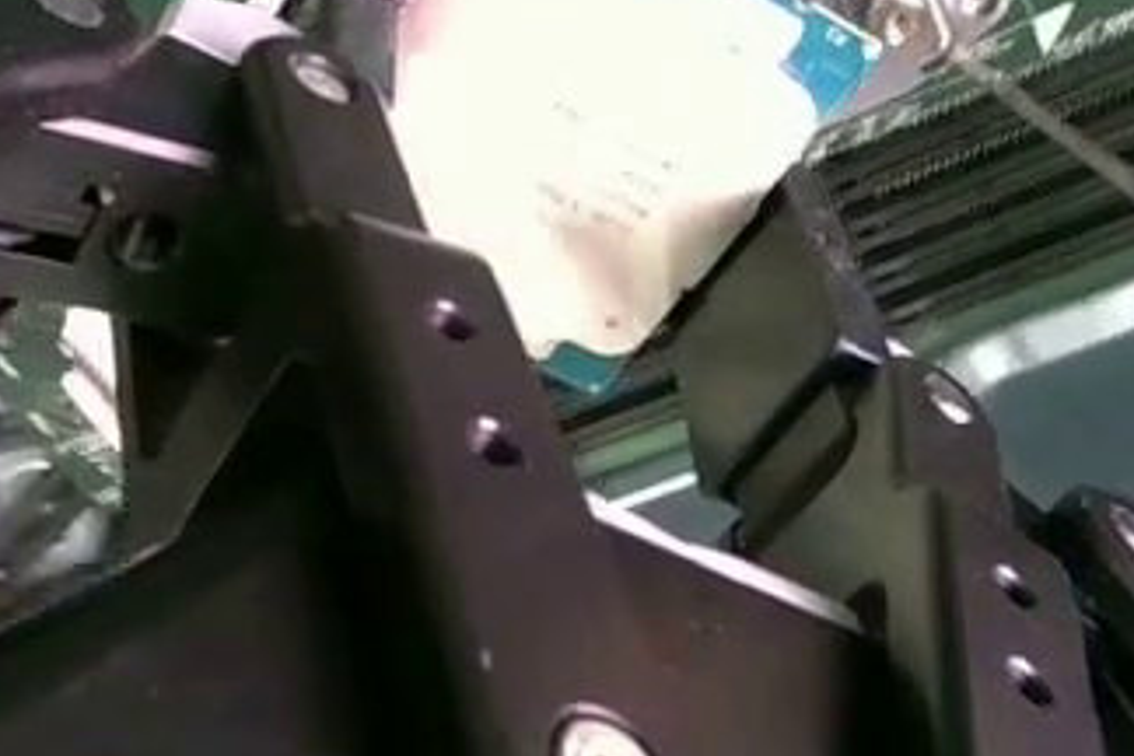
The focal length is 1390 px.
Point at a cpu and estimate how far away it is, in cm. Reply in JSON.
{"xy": [624, 106], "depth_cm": 14.5}
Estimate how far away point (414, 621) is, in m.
0.070
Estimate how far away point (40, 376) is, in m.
0.264
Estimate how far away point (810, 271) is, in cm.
14.1
